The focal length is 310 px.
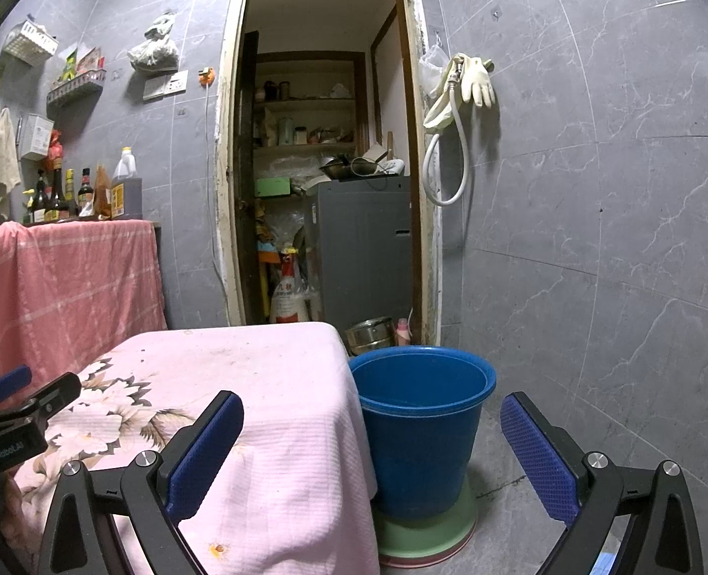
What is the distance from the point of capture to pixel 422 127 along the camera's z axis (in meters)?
1.019

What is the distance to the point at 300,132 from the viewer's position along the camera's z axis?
6.944 ft

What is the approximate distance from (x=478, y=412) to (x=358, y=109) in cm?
228.4

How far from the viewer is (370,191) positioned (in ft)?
4.570

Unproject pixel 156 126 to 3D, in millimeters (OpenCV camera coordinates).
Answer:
(-683, -561, 799)

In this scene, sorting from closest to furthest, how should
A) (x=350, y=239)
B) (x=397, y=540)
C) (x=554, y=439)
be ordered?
(x=554, y=439)
(x=397, y=540)
(x=350, y=239)

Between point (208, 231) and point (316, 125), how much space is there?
5.315 ft

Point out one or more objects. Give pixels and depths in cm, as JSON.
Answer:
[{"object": "pink flowered cloth", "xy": [270, 380], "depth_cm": 36.7}, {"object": "blue bucket", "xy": [422, 421], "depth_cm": 38.3}]

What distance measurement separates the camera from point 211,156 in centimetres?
88.0

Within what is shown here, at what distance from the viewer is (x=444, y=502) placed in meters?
0.458

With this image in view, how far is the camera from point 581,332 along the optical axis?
573 mm

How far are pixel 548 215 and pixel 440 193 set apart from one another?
0.464 meters

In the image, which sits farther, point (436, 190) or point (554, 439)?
point (436, 190)

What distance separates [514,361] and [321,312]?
95.8 cm

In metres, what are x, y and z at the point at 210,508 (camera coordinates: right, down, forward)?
(-0.117, 0.173, 0.179)

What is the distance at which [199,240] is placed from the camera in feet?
3.028

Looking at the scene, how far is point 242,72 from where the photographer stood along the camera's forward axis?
1.518 metres

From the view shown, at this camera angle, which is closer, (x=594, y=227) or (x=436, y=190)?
(x=594, y=227)
